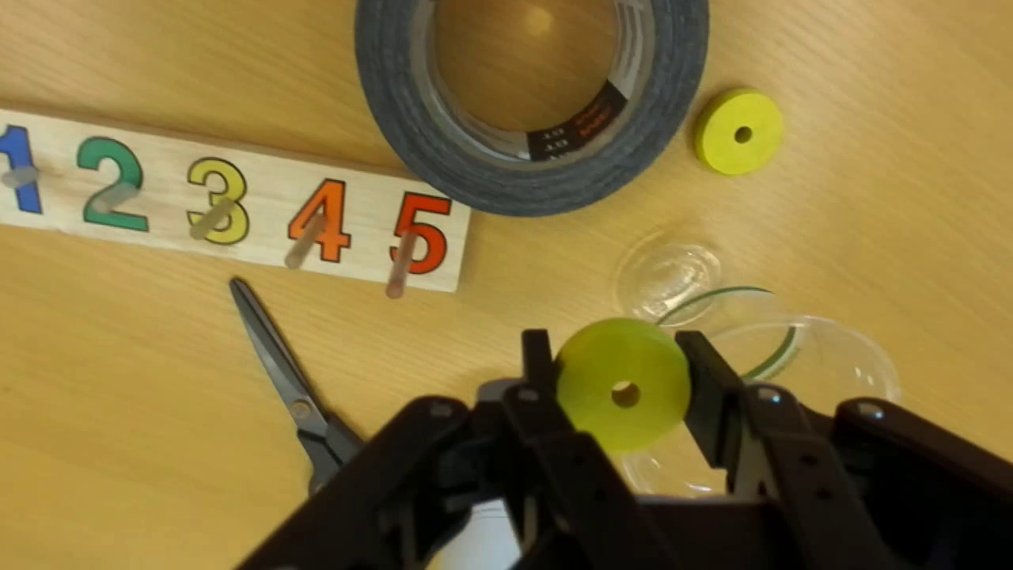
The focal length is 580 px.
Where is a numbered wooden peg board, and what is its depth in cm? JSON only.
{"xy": [187, 172], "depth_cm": 25.5}
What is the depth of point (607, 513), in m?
0.08
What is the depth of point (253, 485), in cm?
35.7
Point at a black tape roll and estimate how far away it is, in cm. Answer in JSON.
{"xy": [547, 171], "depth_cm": 21.6}
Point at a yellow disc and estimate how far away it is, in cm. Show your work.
Location: (740, 125)
Opposite edges: (705, 109), (773, 155)
Apparent size = √((773 - 705)² + (155 - 109)²) = 82 px
True size ≈ 3.7 cm
Distance = focal length · true size / apparent size = 580 · 3.7 / 82 = 26.2 cm
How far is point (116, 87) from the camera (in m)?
0.24
